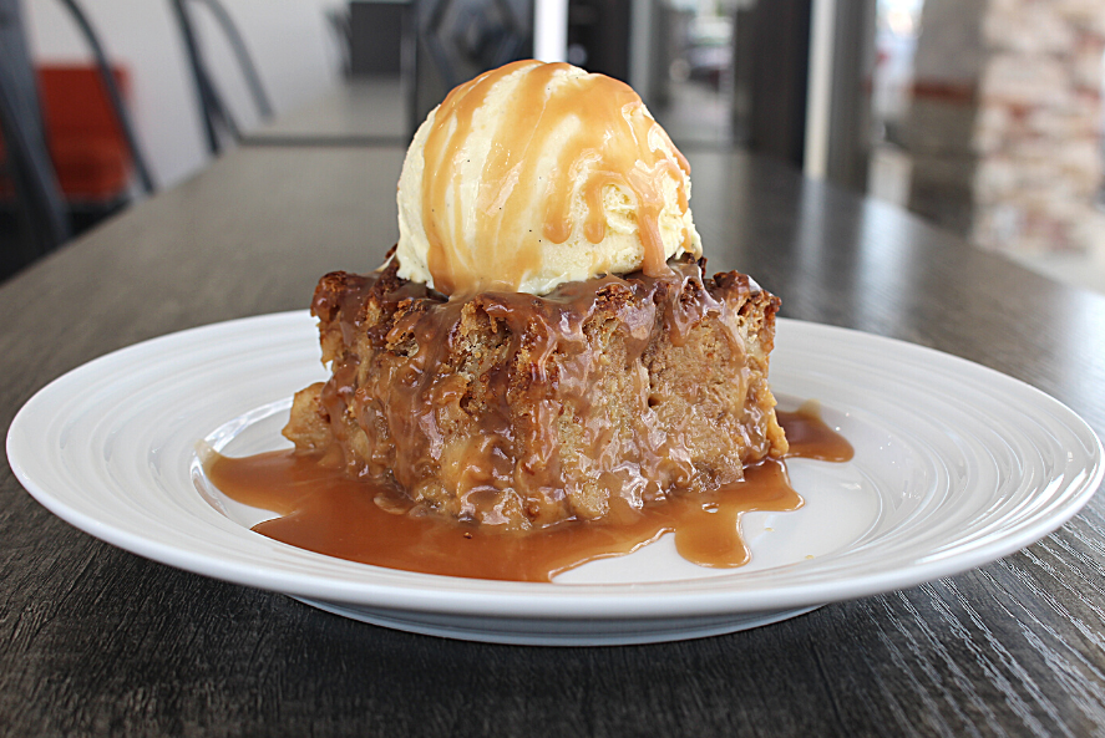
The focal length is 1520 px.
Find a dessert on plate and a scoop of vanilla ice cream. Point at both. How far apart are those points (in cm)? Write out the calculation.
Dessert on plate: at (542, 319), depth: about 30.5 cm
Scoop of vanilla ice cream: at (541, 186), depth: about 32.0 cm
Offset in the image plane: about 2.9 cm
Depth offset = 32.0 - 30.5 = 1.5 cm
Straight-line distance = sqrt(offset in the image plane^2 + depth offset^2) = sqrt(2.9^2 + 1.5^2) = 3.3 cm
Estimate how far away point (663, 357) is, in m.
0.332
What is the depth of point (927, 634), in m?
0.262
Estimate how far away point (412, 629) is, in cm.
25.9
